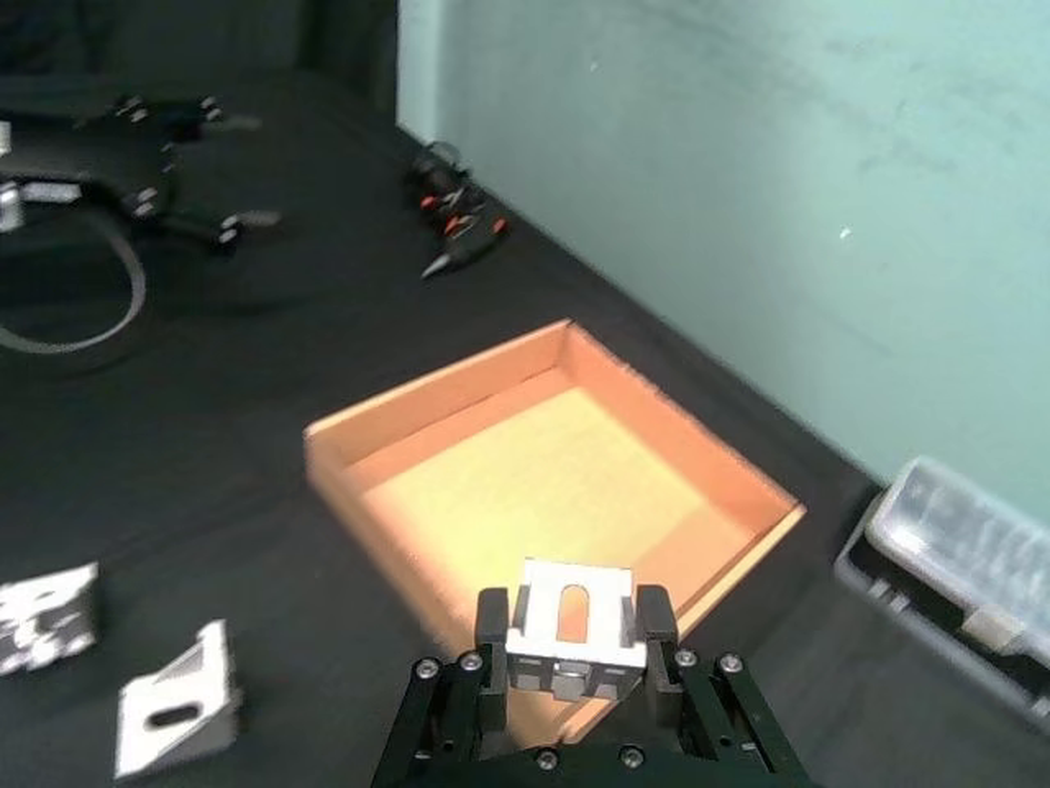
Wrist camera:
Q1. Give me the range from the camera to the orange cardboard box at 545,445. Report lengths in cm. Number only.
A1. 42.1

